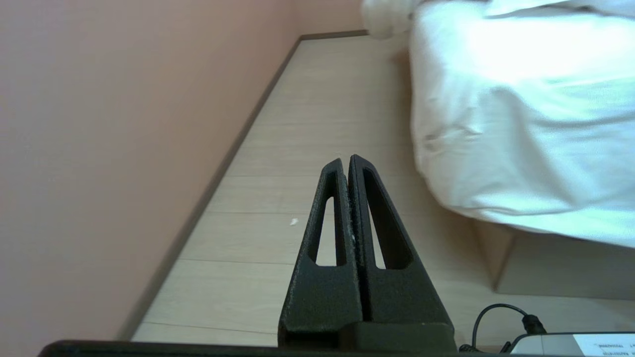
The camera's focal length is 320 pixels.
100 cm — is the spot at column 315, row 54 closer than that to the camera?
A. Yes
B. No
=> B
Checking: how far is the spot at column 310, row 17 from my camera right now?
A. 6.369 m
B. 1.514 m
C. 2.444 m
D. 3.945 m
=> C
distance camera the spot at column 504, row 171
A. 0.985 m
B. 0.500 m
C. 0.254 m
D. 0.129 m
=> B
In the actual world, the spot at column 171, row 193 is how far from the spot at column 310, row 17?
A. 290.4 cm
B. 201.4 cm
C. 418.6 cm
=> B
